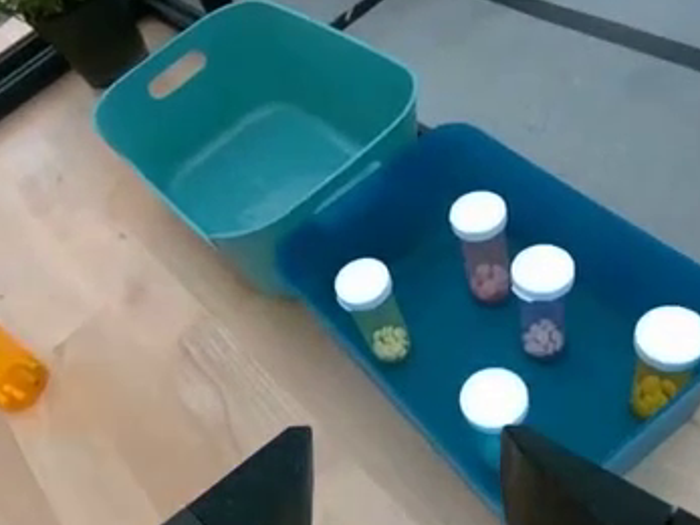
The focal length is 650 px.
Operator: To get my fingers lined up with the white cap near (x=672, y=332), which way and how far do I move sideways? Reply in plain English.
Robot: It comes to 11.5 centimetres right.
Operator: To get my fingers lined up with the teal bin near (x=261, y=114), which way and how far do I move sideways? Reply in plain English.
Robot: It comes to 7.2 centimetres left.
Operator: Teleop check — nudging the hand 60 centimetres forward, would it still be short of the teal bin? (Y/N)
Robot: N
Operator: How long is a straight line from the fingertips to the bottle near (x=364, y=281)? Reply in plain English.
Robot: The bottle near (x=364, y=281) is 19.9 centimetres away.
Operator: Is the white cap near (x=672, y=332) beyond where the jaws end up after a 11 centimetres advance along their pointing direction? (Y/N)
Robot: Y
